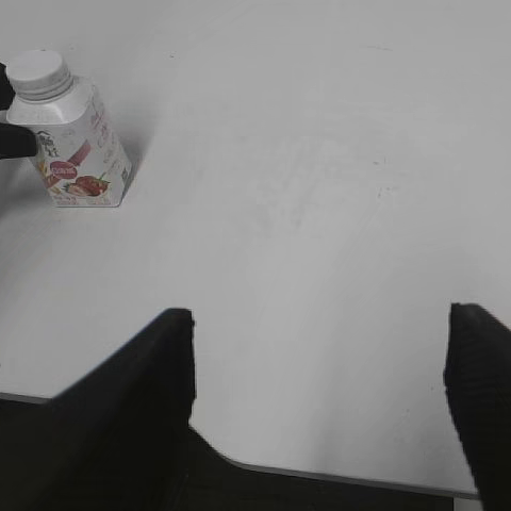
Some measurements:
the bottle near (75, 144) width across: 2 in
